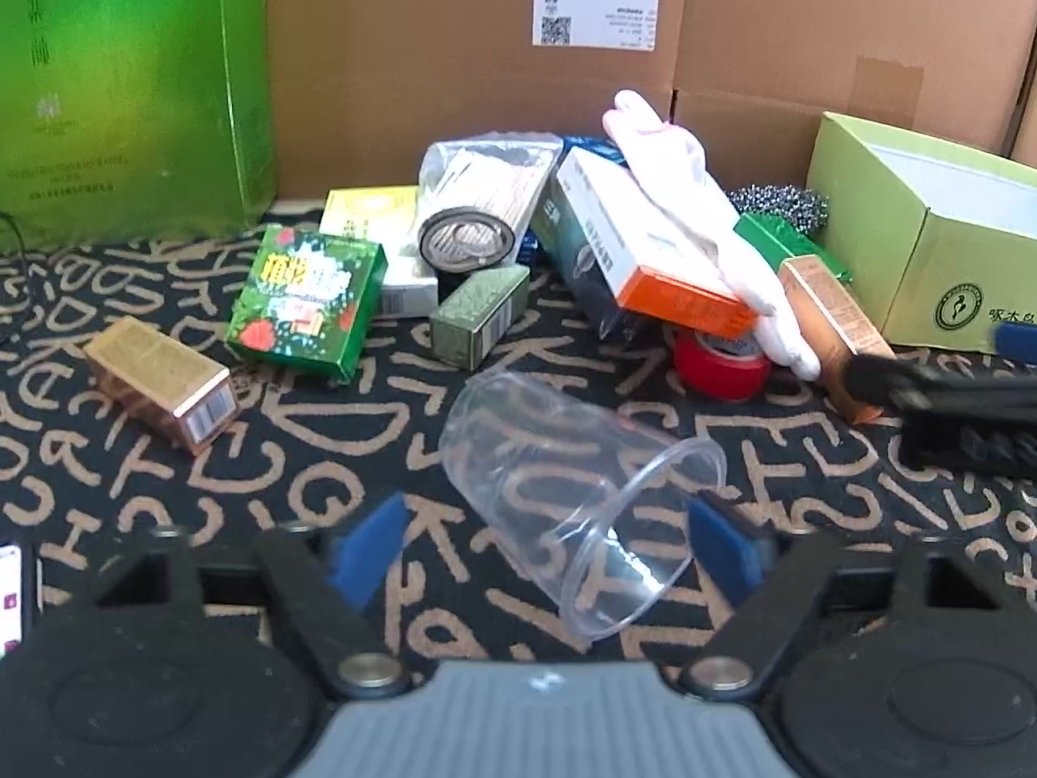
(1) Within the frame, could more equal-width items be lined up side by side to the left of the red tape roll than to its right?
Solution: yes
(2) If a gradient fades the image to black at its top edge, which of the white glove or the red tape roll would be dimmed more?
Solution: the white glove
